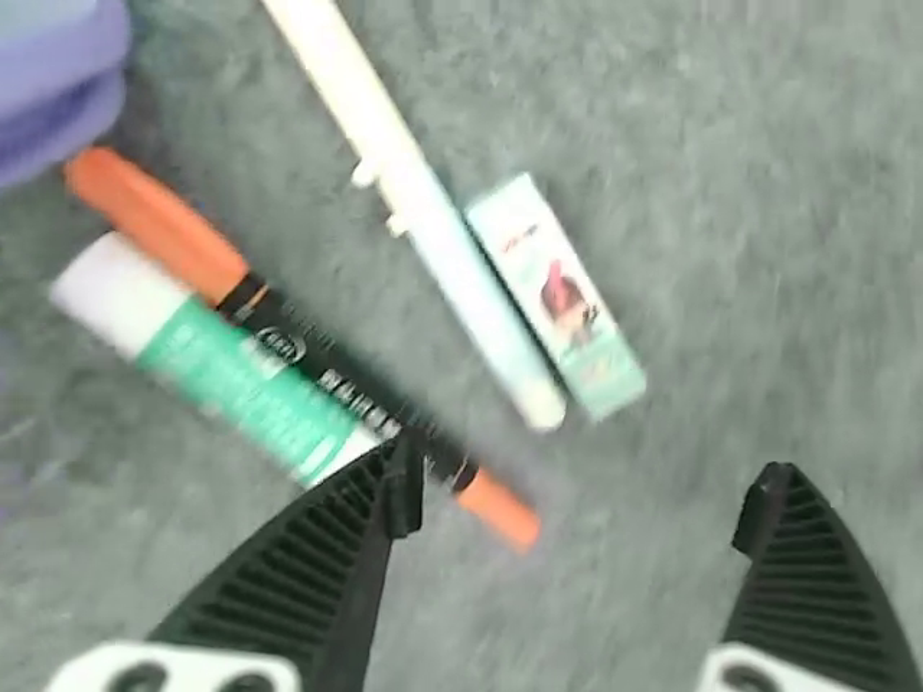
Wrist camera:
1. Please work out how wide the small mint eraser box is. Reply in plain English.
About 1.7 cm, judging by the image.
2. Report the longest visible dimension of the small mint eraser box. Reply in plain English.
I'd say 6.3 cm.
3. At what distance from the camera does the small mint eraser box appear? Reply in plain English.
14.7 cm from the camera.
